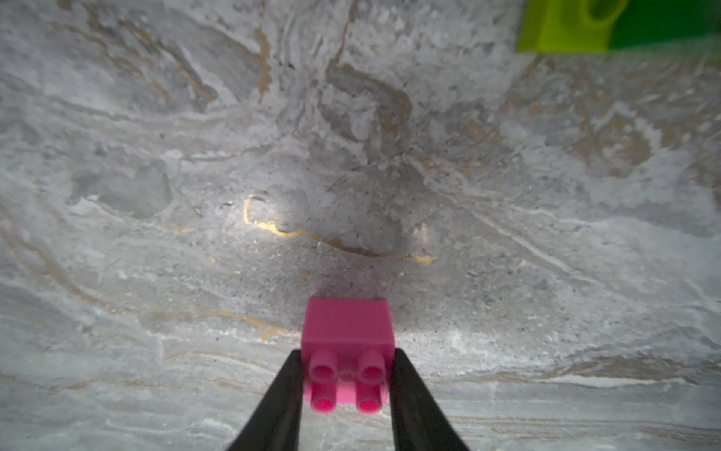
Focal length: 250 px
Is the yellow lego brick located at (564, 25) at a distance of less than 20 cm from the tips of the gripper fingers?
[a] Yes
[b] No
a

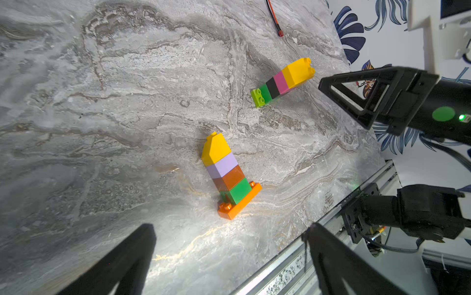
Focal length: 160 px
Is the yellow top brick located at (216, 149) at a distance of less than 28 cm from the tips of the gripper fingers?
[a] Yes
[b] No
a

